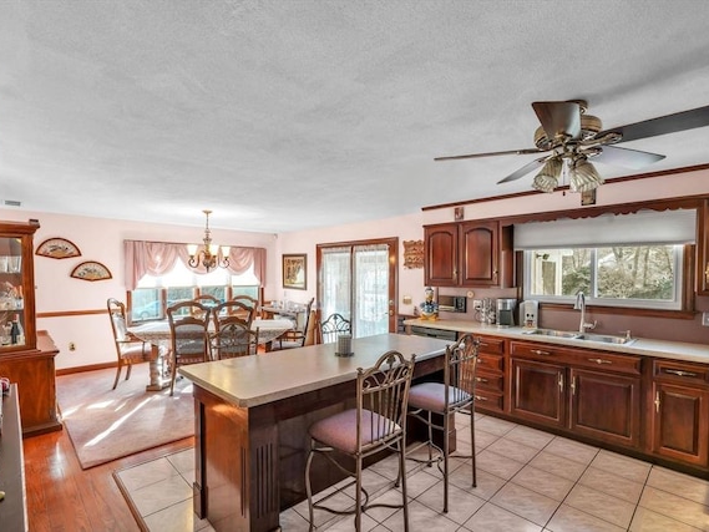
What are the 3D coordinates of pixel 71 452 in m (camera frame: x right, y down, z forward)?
(-2.28, 1.50, 2.99)

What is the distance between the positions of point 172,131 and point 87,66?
0.68 metres

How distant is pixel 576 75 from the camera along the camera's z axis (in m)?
1.62

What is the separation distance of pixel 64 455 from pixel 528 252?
4.70m

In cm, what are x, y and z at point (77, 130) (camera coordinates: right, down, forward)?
(-159, -78, 213)

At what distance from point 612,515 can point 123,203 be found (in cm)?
518

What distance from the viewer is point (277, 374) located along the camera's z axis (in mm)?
2174

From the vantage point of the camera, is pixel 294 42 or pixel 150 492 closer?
pixel 294 42

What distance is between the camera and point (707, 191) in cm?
303

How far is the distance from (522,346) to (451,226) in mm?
1580

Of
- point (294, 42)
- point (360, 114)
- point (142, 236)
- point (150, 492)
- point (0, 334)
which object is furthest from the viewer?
point (142, 236)

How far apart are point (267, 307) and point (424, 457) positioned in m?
4.67

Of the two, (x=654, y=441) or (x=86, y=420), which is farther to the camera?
(x=86, y=420)

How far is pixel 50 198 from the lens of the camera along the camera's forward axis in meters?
4.06

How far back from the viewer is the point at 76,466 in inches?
110

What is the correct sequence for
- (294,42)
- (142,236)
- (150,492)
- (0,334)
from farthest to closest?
(142,236)
(0,334)
(150,492)
(294,42)

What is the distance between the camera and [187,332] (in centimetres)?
411

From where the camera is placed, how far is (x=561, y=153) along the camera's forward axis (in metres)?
1.95

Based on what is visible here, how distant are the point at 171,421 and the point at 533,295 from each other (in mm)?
3926

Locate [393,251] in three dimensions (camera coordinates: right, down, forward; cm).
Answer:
(54, -21, 540)

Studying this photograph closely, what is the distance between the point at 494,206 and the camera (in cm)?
426

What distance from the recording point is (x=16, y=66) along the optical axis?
1.49m

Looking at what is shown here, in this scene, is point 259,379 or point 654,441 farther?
point 654,441
